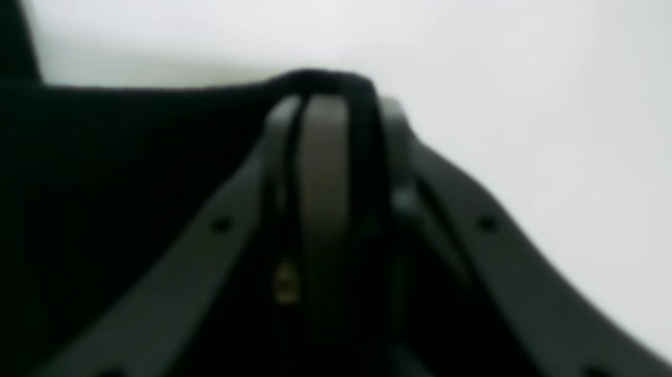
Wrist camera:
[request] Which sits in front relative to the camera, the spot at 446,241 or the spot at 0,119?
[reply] the spot at 446,241
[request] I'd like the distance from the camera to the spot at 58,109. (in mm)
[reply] 157 mm
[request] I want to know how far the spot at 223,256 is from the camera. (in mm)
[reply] 78 mm
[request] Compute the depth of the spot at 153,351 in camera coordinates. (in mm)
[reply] 63 mm
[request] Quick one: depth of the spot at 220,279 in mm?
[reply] 74 mm
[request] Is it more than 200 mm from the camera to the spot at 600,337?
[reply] no
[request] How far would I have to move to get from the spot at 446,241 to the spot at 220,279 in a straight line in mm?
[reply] 32 mm
